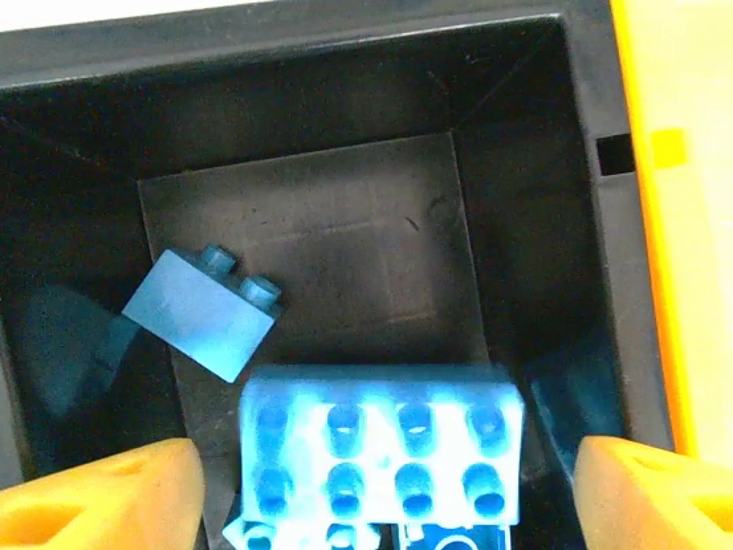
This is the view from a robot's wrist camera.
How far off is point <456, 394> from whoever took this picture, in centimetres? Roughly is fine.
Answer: 12 cm
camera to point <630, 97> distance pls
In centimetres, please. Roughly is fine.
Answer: 9 cm
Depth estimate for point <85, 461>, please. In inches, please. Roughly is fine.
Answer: 4 in
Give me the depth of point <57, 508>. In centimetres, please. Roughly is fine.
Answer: 7 cm
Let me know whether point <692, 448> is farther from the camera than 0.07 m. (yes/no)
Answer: yes
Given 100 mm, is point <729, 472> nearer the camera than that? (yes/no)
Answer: yes
